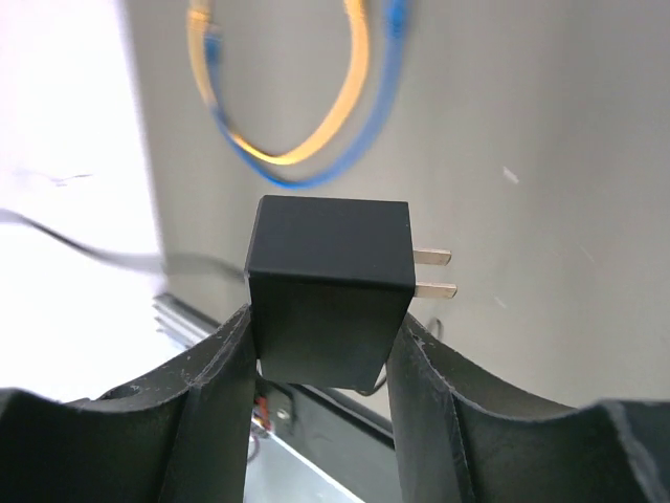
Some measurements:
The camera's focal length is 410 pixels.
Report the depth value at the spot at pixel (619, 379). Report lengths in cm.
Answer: 30 cm
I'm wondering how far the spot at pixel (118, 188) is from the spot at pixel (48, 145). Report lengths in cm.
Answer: 12 cm
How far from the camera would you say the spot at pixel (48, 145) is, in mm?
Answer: 623 mm
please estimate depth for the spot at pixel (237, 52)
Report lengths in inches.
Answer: 18 in
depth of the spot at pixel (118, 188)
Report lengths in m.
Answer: 0.72 m
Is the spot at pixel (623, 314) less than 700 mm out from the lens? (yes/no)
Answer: yes
